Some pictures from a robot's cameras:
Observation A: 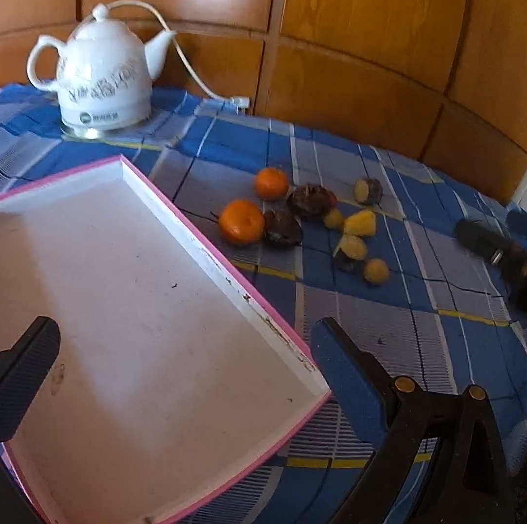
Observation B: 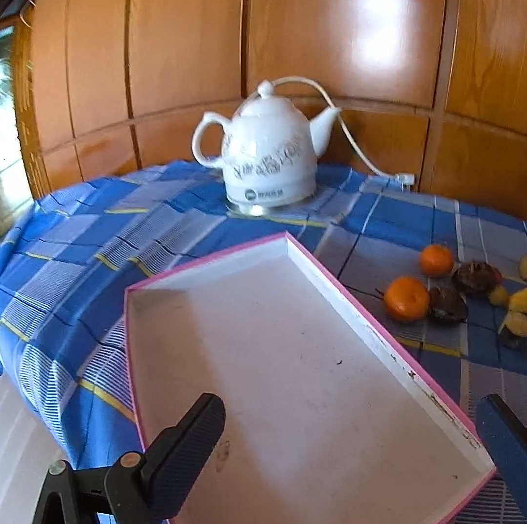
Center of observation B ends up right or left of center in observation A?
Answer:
left
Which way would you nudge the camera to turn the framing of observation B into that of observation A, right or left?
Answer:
right
